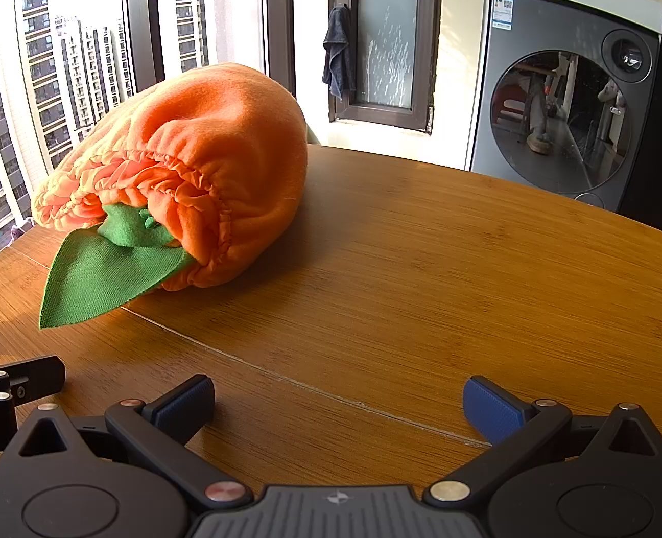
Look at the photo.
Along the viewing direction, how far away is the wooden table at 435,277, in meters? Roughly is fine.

I'd estimate 0.21m.

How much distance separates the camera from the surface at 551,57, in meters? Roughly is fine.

It's 0.97m away.

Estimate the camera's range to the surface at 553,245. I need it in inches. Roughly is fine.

Close to 9in.

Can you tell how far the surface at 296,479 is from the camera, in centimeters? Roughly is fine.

I'd estimate 12cm.

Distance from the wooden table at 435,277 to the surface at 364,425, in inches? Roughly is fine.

Close to 4in.

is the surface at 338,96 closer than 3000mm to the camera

Yes.

